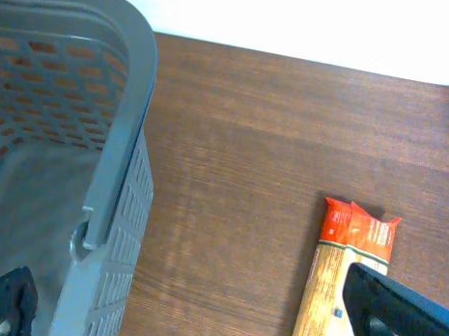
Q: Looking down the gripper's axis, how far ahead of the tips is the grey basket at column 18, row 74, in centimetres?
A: About 25.6 centimetres.
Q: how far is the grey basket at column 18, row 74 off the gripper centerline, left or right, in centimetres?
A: 17.7 centimetres left.
